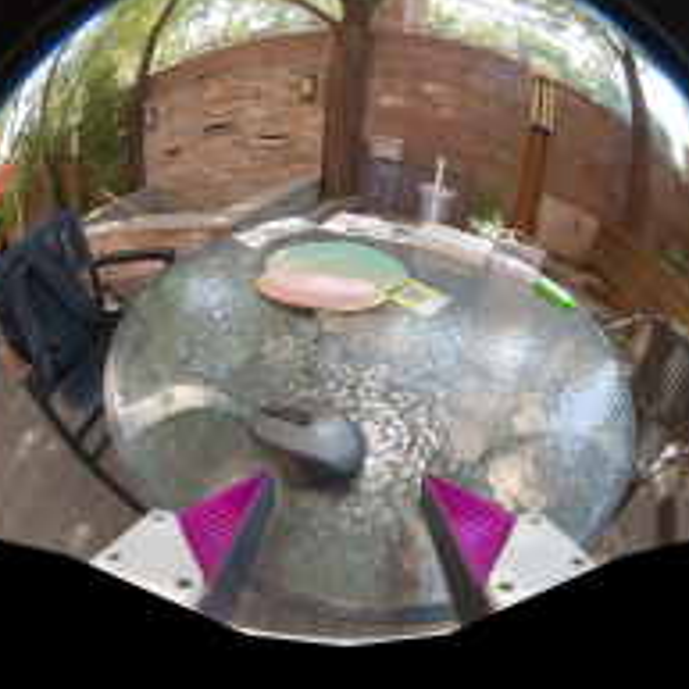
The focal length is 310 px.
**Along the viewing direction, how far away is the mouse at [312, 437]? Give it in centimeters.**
20.5 cm

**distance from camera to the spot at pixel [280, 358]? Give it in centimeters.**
31.5 cm

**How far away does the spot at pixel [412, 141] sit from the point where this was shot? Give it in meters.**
2.776 m

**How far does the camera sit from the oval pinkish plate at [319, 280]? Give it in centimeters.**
39.9 cm

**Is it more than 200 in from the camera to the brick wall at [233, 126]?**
nope

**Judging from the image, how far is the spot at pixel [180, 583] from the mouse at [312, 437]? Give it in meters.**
0.150 m

